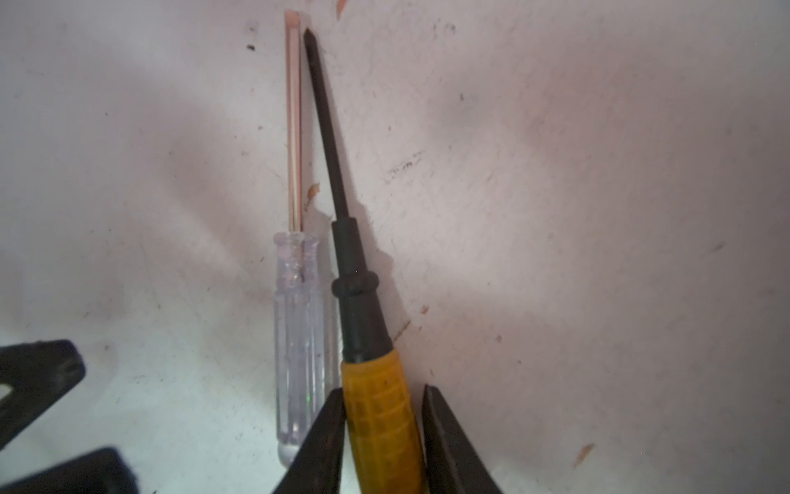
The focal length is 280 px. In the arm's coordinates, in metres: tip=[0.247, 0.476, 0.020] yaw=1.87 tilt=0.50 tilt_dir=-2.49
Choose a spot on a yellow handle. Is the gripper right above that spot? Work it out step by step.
Yellow handle: pixel (375, 411)
Spot straight below the gripper: (376, 403)
Offset right in the image: about 0.003 m
Offset up in the image: about 0.006 m (measured parallel to the ground, though from here the point appears below the landing spot)
Image right, in the arm's axes = (cos(yaw), sin(yaw)) = (cos(1.87), sin(1.87)) = (-0.295, 0.956)
Image up, in the arm's axes = (-sin(yaw), cos(yaw)) = (-0.956, -0.295)
Move = offset right * image right + offset up * image up = 0.003 * (-0.295, 0.956) + 0.006 * (-0.956, -0.295) = (-0.007, 0.001) m
Goal = tip + move = (0.247, 0.476) + (-0.007, 0.001) = (0.240, 0.477) m
Distance to move = sqrt((-0.007)^2 + 0.001^2) = 0.007 m
Lined up (within 0.02 m)? 0.007 < 0.02, so yes
